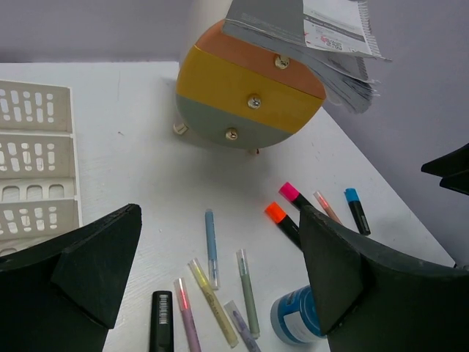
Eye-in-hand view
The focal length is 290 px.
[request] When laying out callouts, which side of the orange marker @ column 275, row 213, right or left, is farther from the gripper?
[reply] Right.
[request] To measure how far the orange marker @ column 275, row 213 is from the gripper, holding the tape's zero end at the orange marker @ column 275, row 213, which way would the tape run as seen from the camera, right or left?
[reply] Left.
